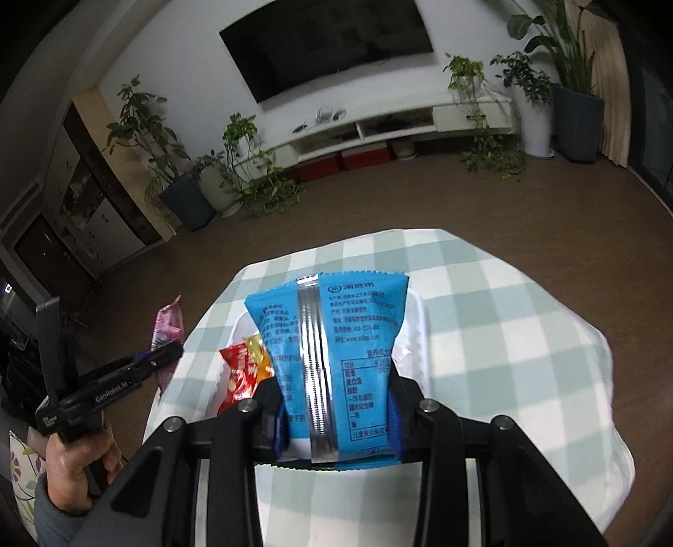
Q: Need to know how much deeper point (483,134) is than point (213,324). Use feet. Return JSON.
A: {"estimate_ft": 2.6}
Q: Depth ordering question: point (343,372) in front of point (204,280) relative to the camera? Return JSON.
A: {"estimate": true}
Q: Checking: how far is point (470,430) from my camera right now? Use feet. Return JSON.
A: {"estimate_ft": 0.2}
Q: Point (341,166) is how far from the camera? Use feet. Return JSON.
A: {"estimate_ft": 5.9}
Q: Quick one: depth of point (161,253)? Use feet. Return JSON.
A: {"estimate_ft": 7.6}
